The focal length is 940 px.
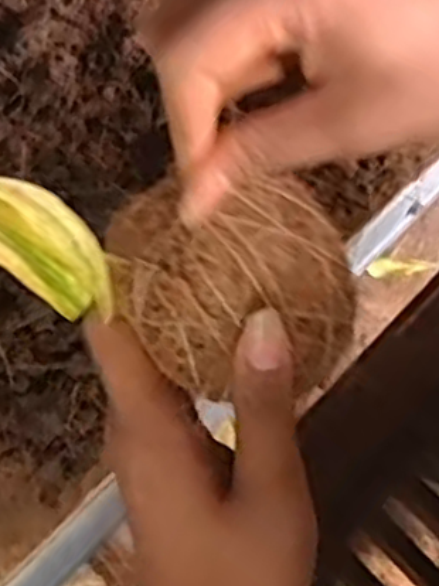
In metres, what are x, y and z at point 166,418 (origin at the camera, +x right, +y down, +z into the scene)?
(-0.018, 0.042, 0.323)

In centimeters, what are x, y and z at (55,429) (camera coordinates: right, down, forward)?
(-7.4, 6.1, 42.7)

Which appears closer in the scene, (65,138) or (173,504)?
(173,504)

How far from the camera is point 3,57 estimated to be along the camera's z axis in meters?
0.49

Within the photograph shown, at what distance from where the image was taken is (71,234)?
0.30 meters

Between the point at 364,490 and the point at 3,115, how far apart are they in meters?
0.33

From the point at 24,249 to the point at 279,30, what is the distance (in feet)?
0.34

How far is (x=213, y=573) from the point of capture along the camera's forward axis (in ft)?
1.07

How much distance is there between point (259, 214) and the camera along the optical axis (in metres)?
0.32

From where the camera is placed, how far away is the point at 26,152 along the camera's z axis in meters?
0.45

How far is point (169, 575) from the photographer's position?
0.34m

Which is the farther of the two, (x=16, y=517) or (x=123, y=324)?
(x=16, y=517)

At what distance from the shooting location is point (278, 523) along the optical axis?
32.3cm

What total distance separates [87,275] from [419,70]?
0.406 feet

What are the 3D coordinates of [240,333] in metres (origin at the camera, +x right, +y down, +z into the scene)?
(0.007, 0.013, 0.313)

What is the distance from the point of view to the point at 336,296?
0.33 meters

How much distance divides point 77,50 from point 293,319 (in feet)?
0.85

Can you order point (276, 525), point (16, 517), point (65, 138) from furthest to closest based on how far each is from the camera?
point (65, 138)
point (16, 517)
point (276, 525)

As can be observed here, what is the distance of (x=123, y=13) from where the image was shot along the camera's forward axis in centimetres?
53.0

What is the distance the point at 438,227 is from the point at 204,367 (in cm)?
85.7

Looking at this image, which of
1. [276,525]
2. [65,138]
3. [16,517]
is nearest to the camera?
[276,525]

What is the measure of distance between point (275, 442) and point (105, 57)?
0.876 ft

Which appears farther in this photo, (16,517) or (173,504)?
(16,517)
